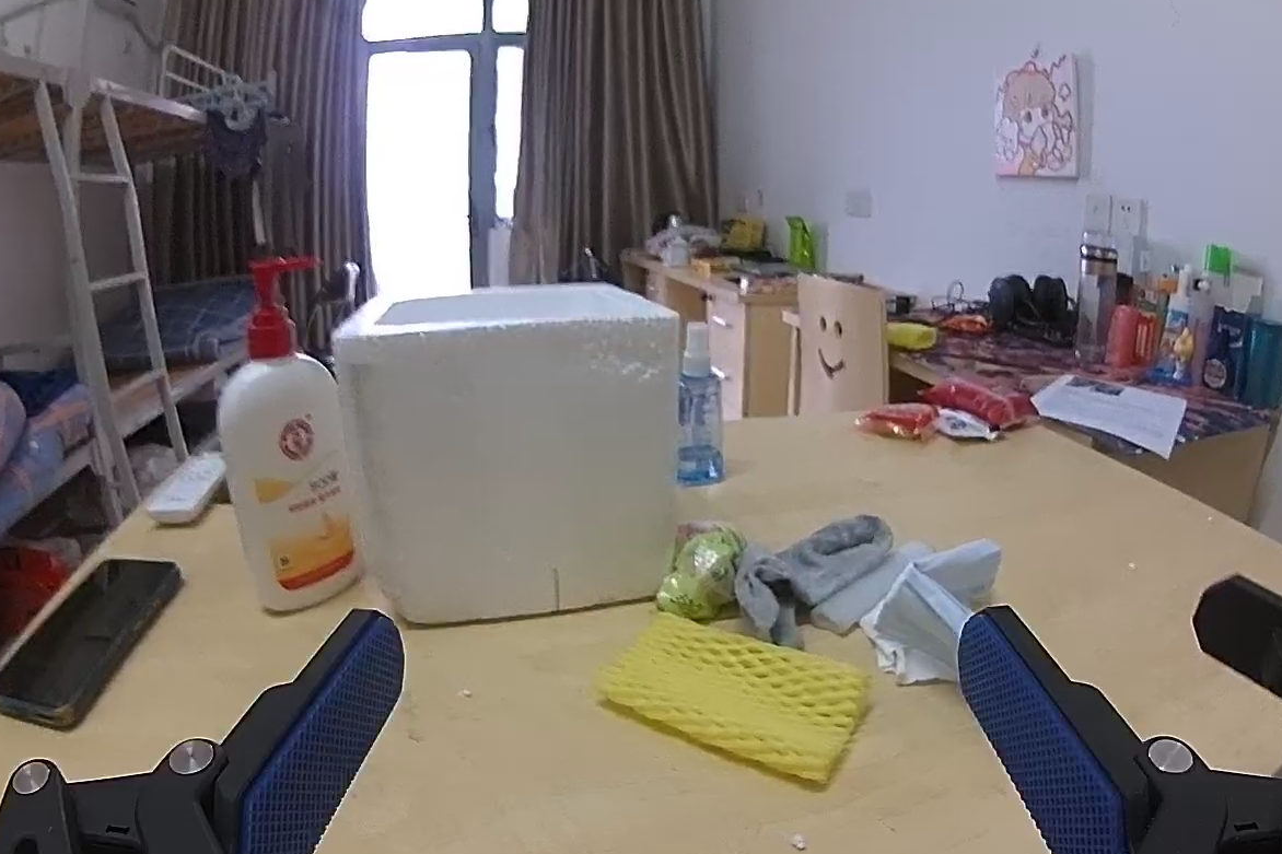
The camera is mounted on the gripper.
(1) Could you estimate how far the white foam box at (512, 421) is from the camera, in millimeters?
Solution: Around 318 mm
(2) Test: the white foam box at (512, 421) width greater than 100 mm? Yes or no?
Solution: Yes
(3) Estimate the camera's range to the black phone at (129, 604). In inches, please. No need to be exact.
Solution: Around 11 in
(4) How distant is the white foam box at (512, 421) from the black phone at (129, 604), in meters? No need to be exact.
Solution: Around 0.27 m
